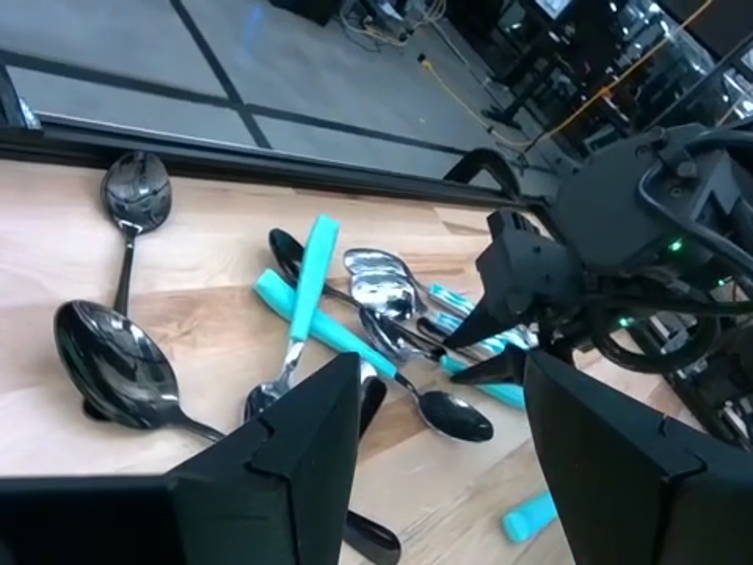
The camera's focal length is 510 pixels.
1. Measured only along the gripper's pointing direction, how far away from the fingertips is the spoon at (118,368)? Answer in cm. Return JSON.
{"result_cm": 9.5}
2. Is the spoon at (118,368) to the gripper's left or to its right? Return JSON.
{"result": "left"}
